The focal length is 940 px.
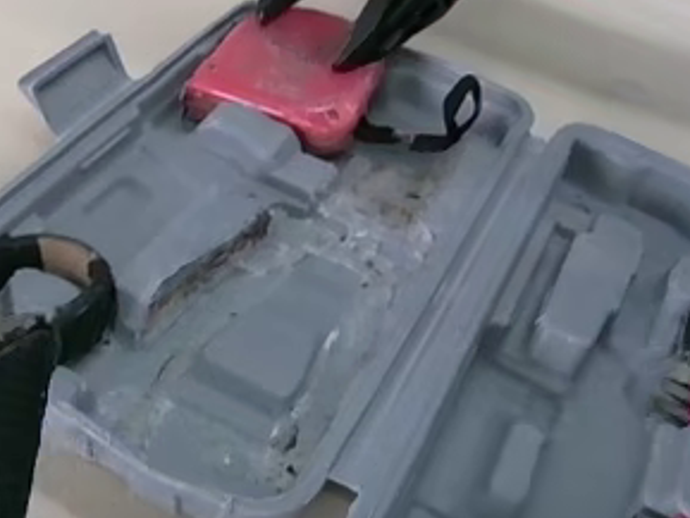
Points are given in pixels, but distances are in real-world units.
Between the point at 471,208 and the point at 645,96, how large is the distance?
142mm

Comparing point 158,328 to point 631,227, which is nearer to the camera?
point 158,328

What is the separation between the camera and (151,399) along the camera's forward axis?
0.779 feet

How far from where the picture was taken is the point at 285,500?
0.685ft

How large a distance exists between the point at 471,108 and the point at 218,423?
6.26 inches

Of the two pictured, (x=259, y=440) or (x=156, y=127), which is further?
(x=156, y=127)

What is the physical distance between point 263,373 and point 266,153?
0.08m

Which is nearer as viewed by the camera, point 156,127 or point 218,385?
point 218,385

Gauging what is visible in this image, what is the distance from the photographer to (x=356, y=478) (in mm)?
218

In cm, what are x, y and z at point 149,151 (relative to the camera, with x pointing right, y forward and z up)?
(-6.3, 30.1, 3.4)

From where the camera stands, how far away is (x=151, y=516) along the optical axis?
8.71 inches

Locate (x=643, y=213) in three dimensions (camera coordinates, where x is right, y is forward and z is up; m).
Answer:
(0.102, 0.328, 0.015)

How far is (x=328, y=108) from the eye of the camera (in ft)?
1.04

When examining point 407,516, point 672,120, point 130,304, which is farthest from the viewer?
point 672,120

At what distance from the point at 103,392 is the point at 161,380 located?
0.01 m

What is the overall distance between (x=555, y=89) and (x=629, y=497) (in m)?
0.20

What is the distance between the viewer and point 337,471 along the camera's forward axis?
0.22m

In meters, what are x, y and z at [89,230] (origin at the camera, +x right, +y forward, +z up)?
(-0.074, 0.271, 0.008)

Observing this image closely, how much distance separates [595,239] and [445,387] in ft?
0.29

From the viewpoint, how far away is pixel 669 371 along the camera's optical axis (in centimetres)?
27.3

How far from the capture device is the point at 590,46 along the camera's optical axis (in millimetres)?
425

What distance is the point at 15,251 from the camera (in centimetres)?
25.3

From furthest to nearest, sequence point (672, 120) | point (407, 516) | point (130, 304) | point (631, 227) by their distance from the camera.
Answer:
point (672, 120) > point (631, 227) > point (130, 304) > point (407, 516)
